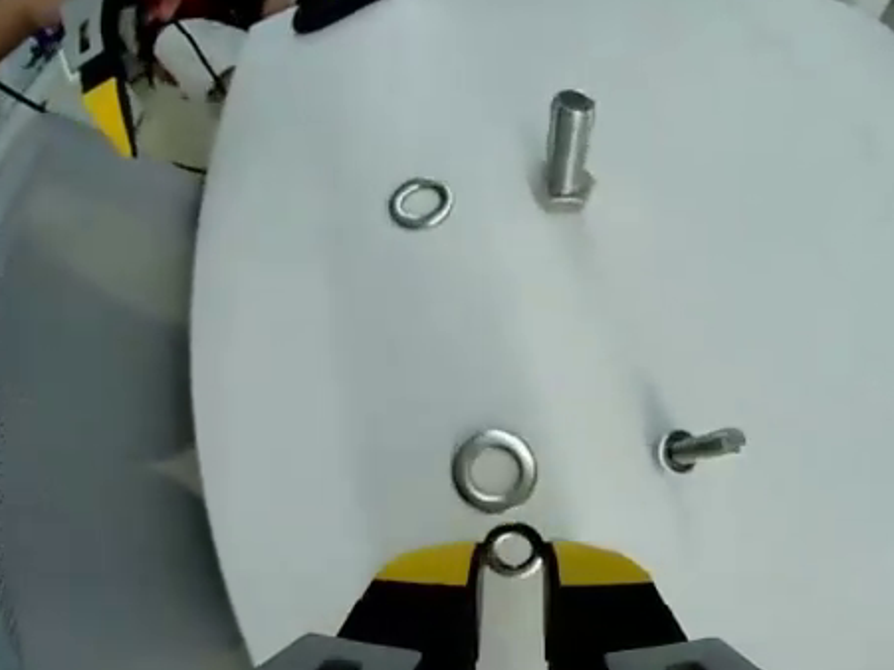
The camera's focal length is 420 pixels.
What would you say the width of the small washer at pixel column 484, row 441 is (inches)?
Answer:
A grasp on the small washer at pixel column 484, row 441 requires a jaw opening of about 1.3 in.
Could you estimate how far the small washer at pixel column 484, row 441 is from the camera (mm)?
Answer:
Relative to the camera, the small washer at pixel column 484, row 441 sits at a depth of 176 mm.
